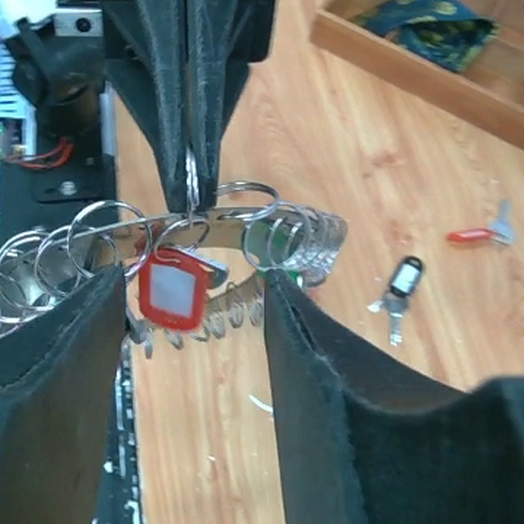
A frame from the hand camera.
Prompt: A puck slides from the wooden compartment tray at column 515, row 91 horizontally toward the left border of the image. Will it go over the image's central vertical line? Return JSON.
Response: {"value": "yes"}

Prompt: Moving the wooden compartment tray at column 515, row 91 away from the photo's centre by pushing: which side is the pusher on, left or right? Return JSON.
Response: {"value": "left"}

